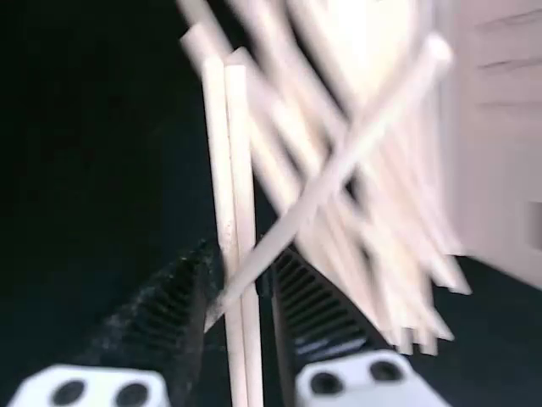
Measured in 3D, the distance from the point at 378,264 to the point at 332,239 is 3.3 centimetres.
The range from the camera to the point at 332,239 is 19.9 centimetres.
In this image, the depth of the point at 527,351 is roughly 27.1 centimetres.
The camera is separated from the point at 443,160 by 18.5 centimetres.
In this image, the depth of the point at 287,295 is roughly 10.6 centimetres.
From where the picture was taken, the point at 467,269 is about 23.8 centimetres away.
The point at 378,264 is at a depth of 21.1 centimetres.
